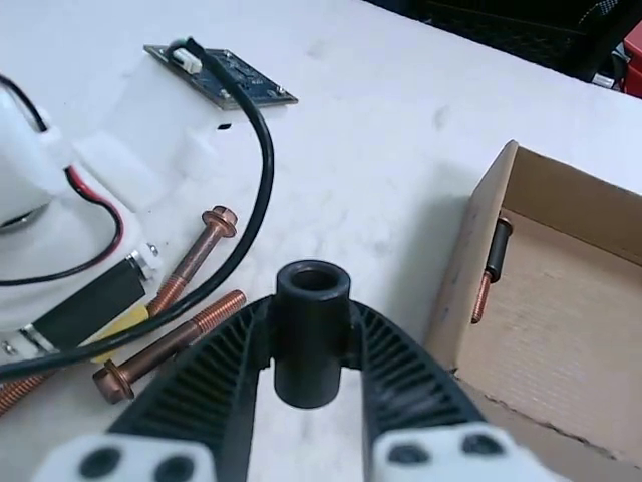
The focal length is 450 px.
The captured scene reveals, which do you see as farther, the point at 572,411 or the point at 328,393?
the point at 572,411

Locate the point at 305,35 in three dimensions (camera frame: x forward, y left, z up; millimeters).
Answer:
(374, 20, 169)

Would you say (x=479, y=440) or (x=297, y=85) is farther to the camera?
(x=297, y=85)

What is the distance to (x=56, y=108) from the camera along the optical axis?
290 mm

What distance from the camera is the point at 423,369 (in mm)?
100

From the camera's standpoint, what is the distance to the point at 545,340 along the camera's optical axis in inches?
9.89

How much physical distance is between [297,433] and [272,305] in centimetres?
10.7

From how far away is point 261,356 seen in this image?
11.8 centimetres

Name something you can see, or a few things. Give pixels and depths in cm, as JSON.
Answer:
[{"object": "upright black tubular sleeve", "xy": [312, 336], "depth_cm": 11.9}]

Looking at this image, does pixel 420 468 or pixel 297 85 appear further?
pixel 297 85

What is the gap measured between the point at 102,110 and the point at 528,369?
299 mm

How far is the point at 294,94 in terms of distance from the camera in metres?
0.33

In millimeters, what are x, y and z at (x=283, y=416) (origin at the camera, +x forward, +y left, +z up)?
(209, 21, -80)

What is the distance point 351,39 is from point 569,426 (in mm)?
321

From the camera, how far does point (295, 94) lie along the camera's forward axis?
1.086ft

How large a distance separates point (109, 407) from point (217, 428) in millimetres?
143

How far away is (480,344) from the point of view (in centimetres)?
24.3

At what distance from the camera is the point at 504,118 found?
35.7 centimetres
